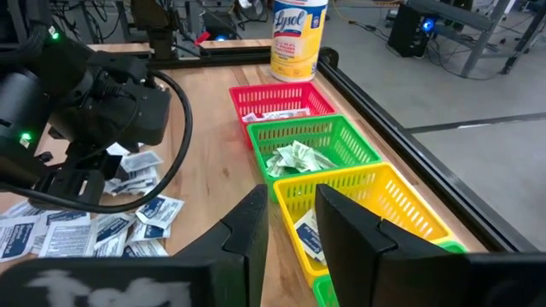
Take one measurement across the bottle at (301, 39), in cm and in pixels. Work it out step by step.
Actual size ~ 9.9 cm
Edges: (273, 38), (320, 41)
Apparent size = sqrt((320 - 273)**2 + (41 - 38)**2) = 47 px
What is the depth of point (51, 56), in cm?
20.0
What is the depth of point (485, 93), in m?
2.685
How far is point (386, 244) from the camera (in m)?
0.064
